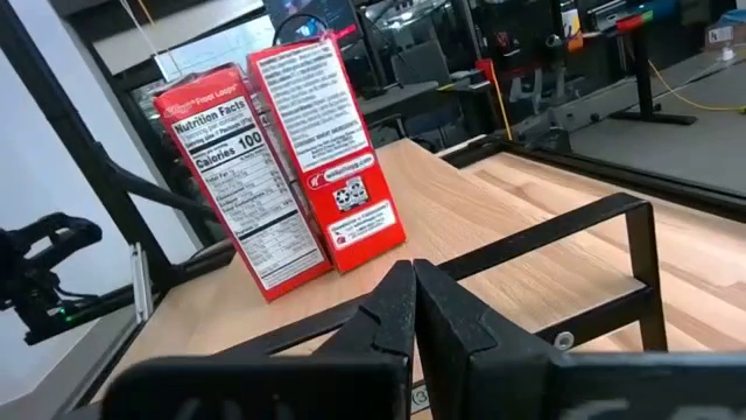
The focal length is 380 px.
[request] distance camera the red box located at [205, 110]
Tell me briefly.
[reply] About 17.7 cm.
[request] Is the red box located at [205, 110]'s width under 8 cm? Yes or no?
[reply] Yes.
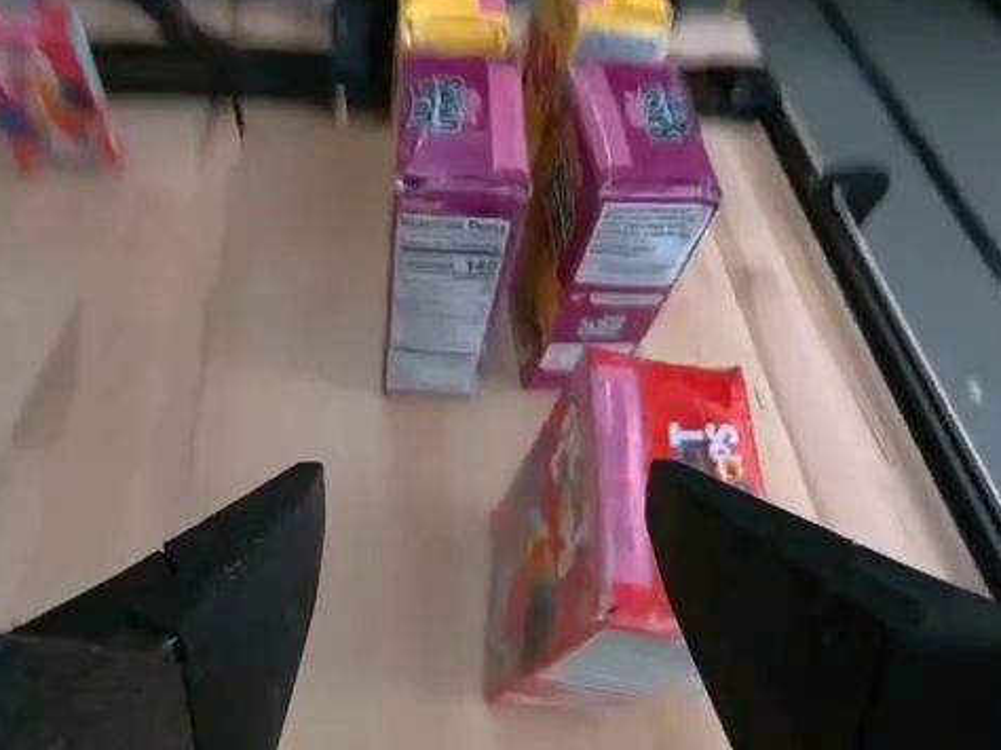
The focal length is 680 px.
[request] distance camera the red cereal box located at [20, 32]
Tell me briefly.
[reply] About 47.1 cm.
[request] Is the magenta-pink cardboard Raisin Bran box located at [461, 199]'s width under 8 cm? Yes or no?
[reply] Yes.
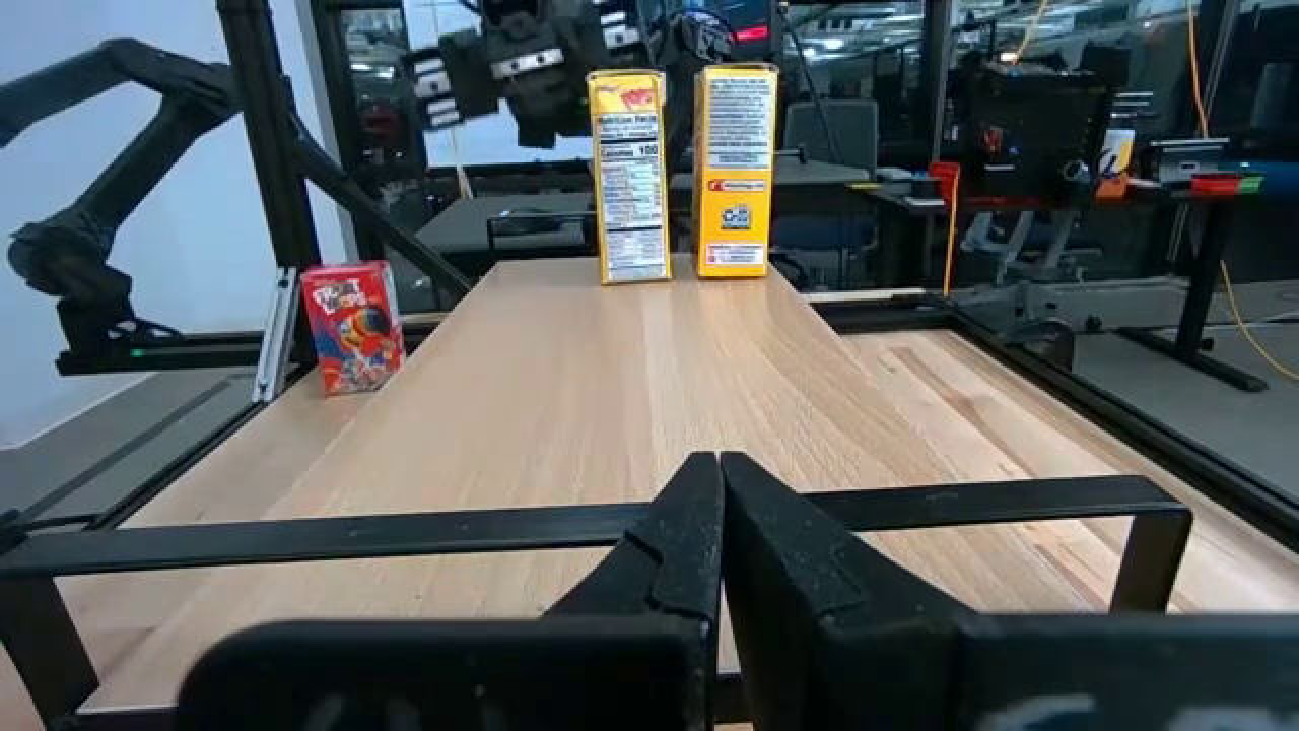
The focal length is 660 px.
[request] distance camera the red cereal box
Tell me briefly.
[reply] About 62.2 cm.
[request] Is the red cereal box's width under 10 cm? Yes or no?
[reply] Yes.
